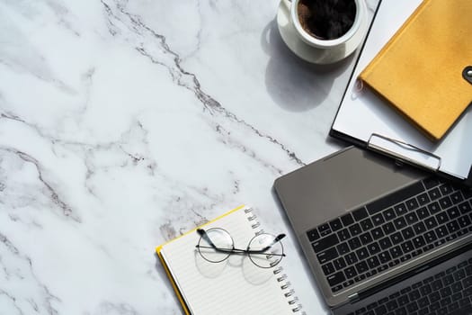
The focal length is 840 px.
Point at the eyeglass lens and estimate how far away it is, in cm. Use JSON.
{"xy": [263, 252], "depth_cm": 131.0}
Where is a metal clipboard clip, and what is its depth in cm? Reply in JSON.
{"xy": [404, 151], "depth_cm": 129.2}
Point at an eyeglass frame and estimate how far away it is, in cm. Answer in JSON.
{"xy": [239, 250], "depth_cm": 131.2}
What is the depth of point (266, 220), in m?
1.322
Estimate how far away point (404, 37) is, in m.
1.261
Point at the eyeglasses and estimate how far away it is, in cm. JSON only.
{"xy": [226, 247], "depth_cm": 131.1}
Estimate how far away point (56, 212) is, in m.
1.331
